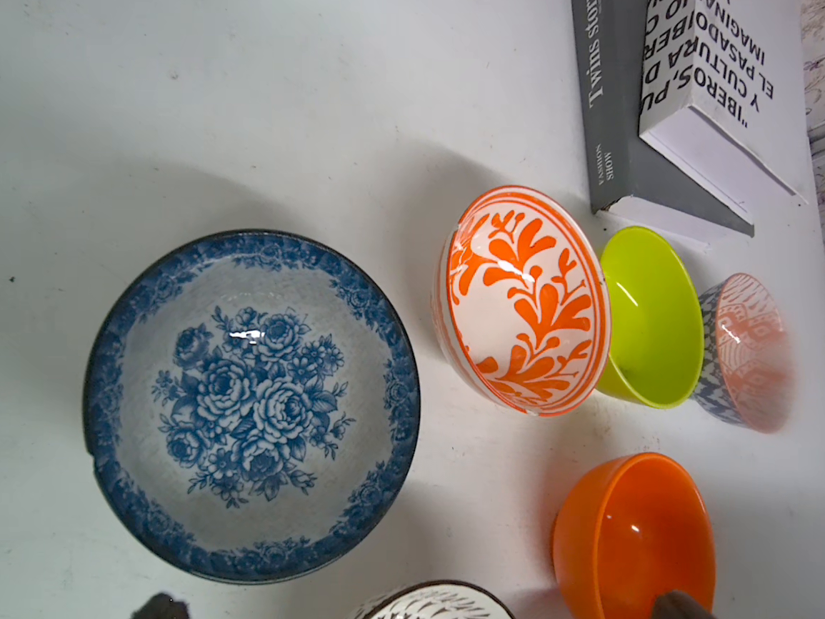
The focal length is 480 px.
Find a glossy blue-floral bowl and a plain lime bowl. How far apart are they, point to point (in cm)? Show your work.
Glossy blue-floral bowl: pixel (253, 372), depth ≈ 21.7 cm
Plain lime bowl: pixel (653, 366), depth ≈ 34.6 cm
Gap across the image ≈ 24.2 cm
Depth gap = 34.6 - 21.7 = 12.9 cm
Straight-line distance = sqrt(gap across the image^2 + depth gap^2) = sqrt(24.2^2 + 12.9^2) = 27.4 cm
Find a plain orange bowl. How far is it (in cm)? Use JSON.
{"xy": [634, 530], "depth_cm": 31.6}
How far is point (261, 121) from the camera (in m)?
0.249
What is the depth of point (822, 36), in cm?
58.0
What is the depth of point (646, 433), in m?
0.374
